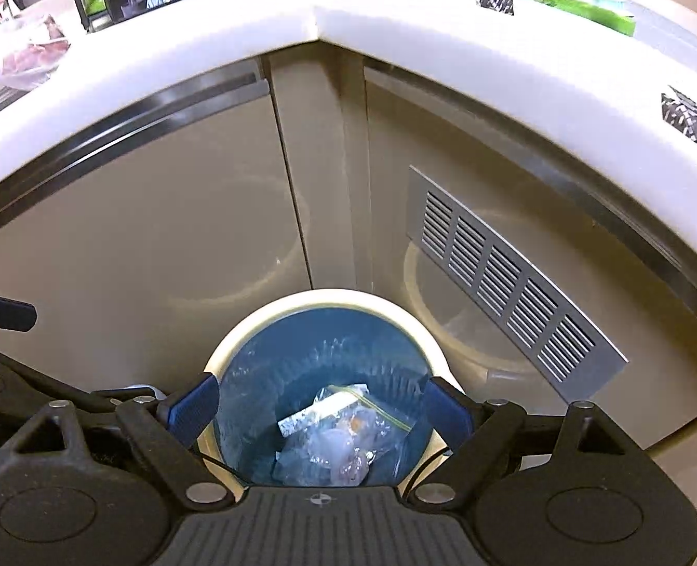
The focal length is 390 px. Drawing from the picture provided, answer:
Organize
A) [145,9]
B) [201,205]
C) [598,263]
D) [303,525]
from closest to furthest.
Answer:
1. [303,525]
2. [598,263]
3. [201,205]
4. [145,9]

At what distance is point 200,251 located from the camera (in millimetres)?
391

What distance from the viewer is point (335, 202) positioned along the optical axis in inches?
18.02

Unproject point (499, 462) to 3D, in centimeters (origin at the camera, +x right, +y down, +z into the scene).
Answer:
(3.2, 3.7, 6.9)

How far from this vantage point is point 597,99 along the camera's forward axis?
12.9 centimetres

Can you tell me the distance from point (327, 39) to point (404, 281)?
0.900 feet

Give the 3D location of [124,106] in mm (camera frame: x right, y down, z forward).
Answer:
(-170, -138, 240)

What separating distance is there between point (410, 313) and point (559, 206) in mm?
287

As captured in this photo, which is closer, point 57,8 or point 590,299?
point 590,299

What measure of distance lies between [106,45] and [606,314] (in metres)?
0.524

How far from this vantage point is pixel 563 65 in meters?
0.139

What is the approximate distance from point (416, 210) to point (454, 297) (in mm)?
91

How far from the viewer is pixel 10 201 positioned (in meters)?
0.229

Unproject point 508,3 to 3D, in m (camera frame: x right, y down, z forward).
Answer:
(0.096, -0.161, 0.167)

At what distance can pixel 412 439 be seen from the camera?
0.501 meters

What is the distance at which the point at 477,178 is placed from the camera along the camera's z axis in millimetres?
256

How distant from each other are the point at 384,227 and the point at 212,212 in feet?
0.599

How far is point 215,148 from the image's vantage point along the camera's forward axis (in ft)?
1.064

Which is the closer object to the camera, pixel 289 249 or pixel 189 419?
pixel 189 419

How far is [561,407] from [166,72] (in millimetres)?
414

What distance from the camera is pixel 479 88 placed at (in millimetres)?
186

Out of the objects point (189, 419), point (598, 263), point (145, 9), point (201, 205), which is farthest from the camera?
point (145, 9)
